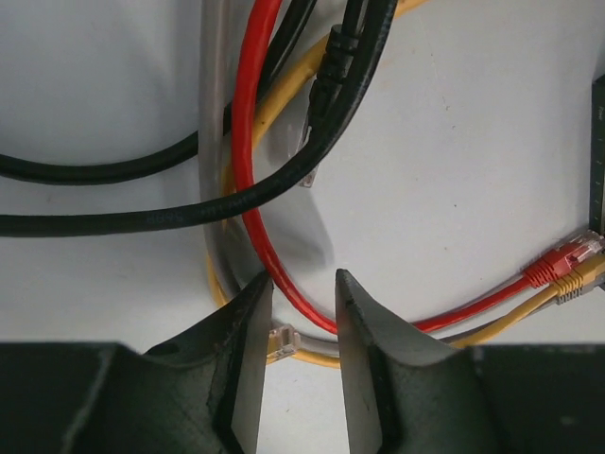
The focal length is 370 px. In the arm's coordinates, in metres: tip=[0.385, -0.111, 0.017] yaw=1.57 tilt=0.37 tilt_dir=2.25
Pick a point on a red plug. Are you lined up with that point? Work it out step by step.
Red plug: pixel (561, 259)
Going straight down, the gripper lands at: (297, 265)
Gap right in the image ≈ 0.148 m
Gap up in the image ≈ -0.030 m
Image right, in the arm's axes = (cos(yaw), sin(yaw)) = (cos(1.57), sin(1.57)) = (0.001, 1.000)
Image up, in the arm's axes = (-sin(yaw), cos(yaw)) = (-1.000, 0.001)
Move = gap right × image right + gap up × image up = 0.148 × (0.001, 1.000) + (-0.030) × (-1.000, 0.001) = (0.030, 0.148) m
Goal = tip + move = (0.385, -0.111) + (0.030, 0.148) = (0.415, 0.037) m
Length of the move = √(0.030² + 0.148²) = 0.151 m
Lined up (within 0.02 m)? 0.151 ≥ 0.02, so no
